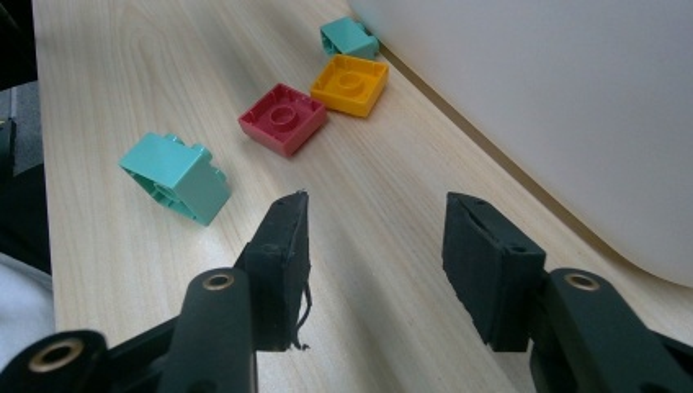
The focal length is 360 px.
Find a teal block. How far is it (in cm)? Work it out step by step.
Position in the image: (169, 167)
Endpoints: (143, 137), (218, 212)
Apparent span = sqrt((218 - 143)**2 + (212 - 137)**2) = 106 px
True span ~ 4.4 cm
Distance from the camera = focal length * true span / apparent span = 360 * 4.4 / 106 = 14.9 cm
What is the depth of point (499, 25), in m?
0.12
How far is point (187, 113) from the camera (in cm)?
20.2
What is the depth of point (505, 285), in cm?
6.3
